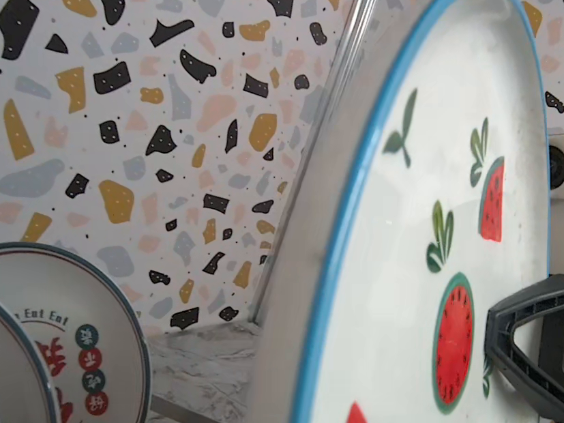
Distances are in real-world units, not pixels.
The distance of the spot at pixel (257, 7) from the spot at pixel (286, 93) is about 141 millimetres.
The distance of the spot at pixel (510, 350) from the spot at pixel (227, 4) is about 636 millimetres.
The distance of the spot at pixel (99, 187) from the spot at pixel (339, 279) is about 646 millimetres.
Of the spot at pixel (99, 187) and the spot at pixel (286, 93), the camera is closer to the spot at pixel (99, 187).
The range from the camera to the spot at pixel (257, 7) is 730 millimetres.
